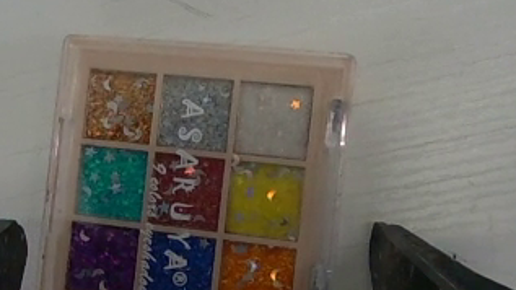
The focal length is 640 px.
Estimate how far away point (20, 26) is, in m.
0.169
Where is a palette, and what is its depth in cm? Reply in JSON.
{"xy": [191, 197], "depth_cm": 15.7}
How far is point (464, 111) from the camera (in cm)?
14.9
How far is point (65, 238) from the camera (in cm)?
16.3
